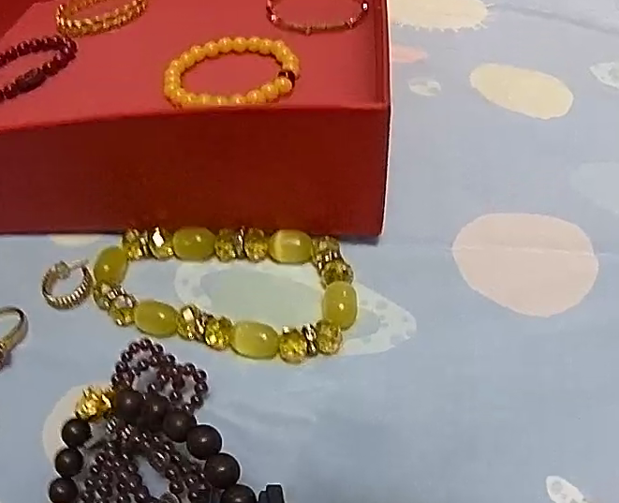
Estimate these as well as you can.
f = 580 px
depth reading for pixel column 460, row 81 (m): 0.252
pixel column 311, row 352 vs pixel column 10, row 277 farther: pixel column 10, row 277
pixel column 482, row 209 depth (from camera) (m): 0.196
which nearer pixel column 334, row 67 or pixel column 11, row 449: pixel column 11, row 449
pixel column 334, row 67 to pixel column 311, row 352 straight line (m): 0.151
